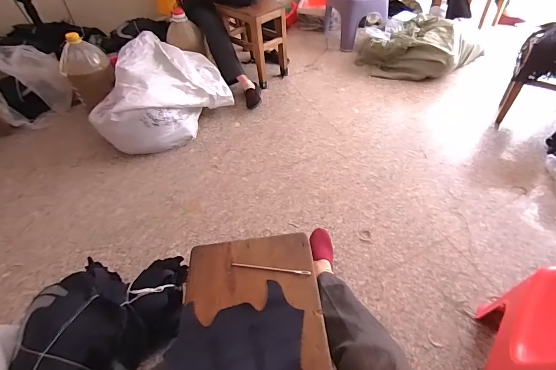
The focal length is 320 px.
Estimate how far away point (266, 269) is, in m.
0.586
